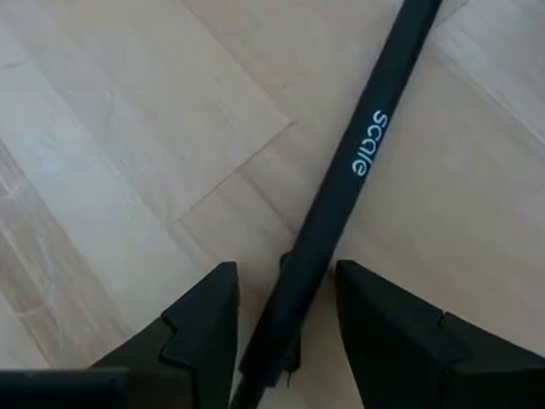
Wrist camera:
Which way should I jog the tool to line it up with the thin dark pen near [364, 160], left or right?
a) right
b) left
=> a) right
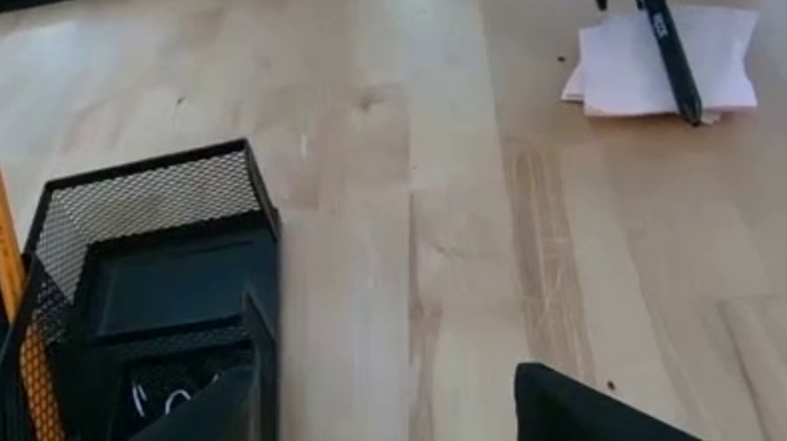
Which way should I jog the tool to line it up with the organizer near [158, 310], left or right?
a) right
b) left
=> b) left
